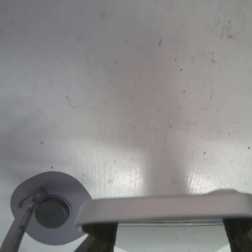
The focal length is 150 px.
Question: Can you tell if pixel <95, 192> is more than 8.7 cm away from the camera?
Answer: Yes.

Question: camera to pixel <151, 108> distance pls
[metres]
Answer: 0.152 m.

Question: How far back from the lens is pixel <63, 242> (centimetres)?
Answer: 19.0 cm.

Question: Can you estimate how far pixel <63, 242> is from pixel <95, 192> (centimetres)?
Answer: 7.3 cm.

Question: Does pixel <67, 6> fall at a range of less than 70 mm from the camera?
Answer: No.

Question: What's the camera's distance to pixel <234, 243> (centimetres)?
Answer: 6.0 cm.

